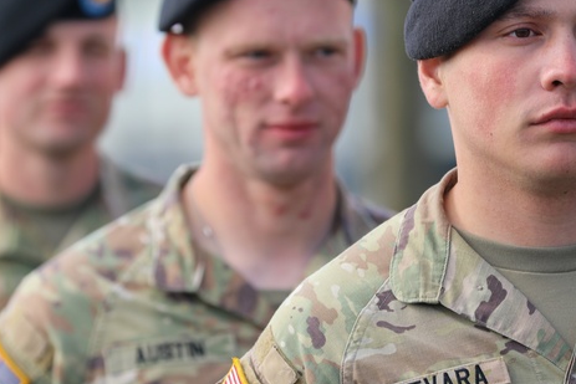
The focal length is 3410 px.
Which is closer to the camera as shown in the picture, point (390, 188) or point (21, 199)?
point (21, 199)

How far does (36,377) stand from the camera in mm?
7599

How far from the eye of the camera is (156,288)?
7.78 metres

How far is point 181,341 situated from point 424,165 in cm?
1603

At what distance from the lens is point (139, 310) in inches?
306

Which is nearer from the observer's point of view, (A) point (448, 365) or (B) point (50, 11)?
(A) point (448, 365)

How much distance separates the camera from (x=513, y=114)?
5.47m

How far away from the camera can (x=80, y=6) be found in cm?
1000

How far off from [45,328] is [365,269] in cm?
198

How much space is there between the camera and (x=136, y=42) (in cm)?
4254

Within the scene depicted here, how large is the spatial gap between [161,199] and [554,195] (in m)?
2.71

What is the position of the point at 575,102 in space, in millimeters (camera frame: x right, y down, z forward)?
(455, -142, 5393)

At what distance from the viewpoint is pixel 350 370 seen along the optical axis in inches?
221

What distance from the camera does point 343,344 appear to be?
5.66 meters

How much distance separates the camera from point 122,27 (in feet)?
34.8

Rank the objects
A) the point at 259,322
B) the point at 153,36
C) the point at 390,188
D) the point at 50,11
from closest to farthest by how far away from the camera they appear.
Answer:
the point at 259,322, the point at 50,11, the point at 390,188, the point at 153,36

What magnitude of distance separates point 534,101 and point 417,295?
1.47 ft

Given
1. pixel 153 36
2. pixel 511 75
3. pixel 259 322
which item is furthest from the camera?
pixel 153 36

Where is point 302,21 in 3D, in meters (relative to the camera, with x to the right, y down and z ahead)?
(0.03, -0.39, 7.85)

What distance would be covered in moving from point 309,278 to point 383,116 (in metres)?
17.3

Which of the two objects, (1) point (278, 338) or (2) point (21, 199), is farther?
(2) point (21, 199)

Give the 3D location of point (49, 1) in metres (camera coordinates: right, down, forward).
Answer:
(-0.69, -0.55, 9.92)

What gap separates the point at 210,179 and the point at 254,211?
14 cm
